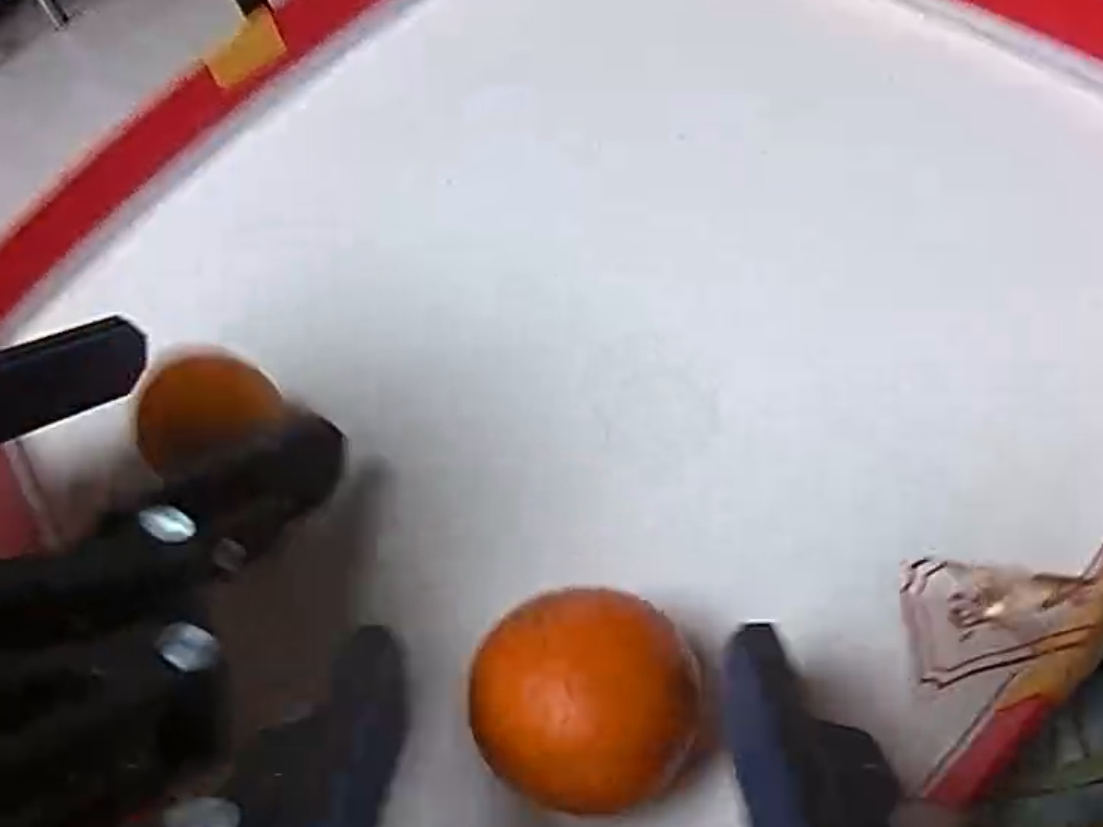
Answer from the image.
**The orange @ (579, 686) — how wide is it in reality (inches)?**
~1.3 in

